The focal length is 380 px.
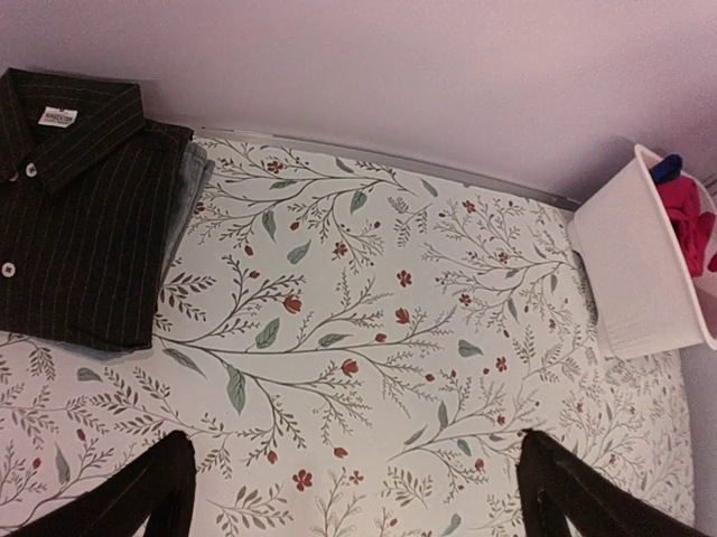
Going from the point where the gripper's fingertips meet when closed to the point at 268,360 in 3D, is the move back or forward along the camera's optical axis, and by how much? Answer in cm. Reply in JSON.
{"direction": "forward", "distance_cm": 20.8}

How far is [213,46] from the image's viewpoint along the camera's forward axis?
28.8cm

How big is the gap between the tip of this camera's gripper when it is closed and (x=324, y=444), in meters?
0.22

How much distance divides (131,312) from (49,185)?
0.404 ft

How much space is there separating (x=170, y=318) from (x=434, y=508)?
0.28 meters

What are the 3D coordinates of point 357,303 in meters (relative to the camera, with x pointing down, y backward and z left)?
(0.037, -0.351, -0.002)

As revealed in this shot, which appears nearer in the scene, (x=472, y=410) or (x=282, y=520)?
(x=282, y=520)

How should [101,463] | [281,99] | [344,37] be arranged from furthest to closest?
[281,99] → [344,37] → [101,463]

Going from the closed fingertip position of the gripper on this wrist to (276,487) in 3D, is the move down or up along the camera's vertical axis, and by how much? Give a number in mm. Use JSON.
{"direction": "down", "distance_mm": 124}

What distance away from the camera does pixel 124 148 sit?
0.27 m

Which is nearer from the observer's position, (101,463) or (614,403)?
(101,463)

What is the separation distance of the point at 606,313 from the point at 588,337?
4.1 cm

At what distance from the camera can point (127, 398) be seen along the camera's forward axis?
0.814 ft

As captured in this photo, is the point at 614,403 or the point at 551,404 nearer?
the point at 551,404

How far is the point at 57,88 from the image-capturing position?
244 mm

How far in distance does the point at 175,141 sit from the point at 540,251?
0.45 meters

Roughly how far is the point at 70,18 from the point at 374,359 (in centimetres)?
41.8

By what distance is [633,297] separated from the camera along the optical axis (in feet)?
1.29

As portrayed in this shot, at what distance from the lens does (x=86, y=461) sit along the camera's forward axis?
21.5cm

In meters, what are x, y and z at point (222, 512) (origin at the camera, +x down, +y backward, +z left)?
(0.192, -0.239, 0.102)

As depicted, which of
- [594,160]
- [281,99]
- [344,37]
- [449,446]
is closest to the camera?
[344,37]

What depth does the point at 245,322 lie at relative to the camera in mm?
308

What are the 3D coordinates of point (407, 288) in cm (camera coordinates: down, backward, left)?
(2.4, -37.7, -5.1)

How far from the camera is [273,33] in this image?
0.937ft

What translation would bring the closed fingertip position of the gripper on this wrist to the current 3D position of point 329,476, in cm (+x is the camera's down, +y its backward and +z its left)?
(12.2, -18.5, 2.1)

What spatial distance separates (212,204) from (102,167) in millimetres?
111

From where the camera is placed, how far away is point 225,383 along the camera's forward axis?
0.28m
